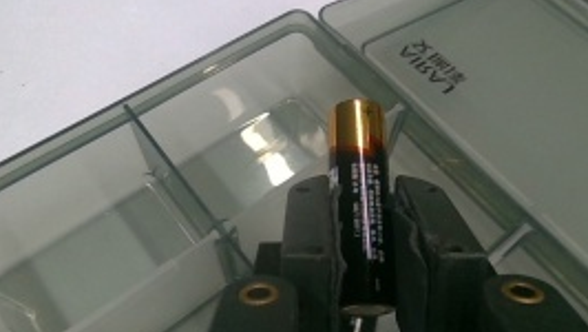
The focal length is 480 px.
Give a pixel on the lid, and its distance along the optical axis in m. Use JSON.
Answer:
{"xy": [584, 131], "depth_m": 0.184}

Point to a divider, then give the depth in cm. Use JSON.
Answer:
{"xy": [171, 180], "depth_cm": 14.5}

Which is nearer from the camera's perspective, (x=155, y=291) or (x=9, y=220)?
(x=155, y=291)

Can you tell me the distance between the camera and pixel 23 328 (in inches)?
5.76

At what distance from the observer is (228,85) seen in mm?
159

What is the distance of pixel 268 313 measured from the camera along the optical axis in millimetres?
67

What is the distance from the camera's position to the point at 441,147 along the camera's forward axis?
0.447 ft

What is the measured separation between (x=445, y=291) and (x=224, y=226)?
62mm

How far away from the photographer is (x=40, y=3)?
0.21 meters

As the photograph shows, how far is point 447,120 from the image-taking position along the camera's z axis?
170 mm

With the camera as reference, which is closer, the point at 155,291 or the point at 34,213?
the point at 155,291

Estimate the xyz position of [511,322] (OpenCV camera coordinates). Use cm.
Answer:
(2.9, 2.1, 6.2)

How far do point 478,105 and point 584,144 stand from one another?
0.05m

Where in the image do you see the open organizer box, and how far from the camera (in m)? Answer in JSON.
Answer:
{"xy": [43, 240], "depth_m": 0.157}

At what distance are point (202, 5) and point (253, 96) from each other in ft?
0.23

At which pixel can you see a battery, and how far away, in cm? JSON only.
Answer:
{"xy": [363, 211], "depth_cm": 10.1}

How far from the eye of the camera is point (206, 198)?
170mm

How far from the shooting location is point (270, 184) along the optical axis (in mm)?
174

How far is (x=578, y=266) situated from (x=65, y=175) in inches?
5.61

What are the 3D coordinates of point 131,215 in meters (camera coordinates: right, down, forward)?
(-0.055, 0.017, 0.165)

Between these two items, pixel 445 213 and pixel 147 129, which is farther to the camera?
pixel 147 129
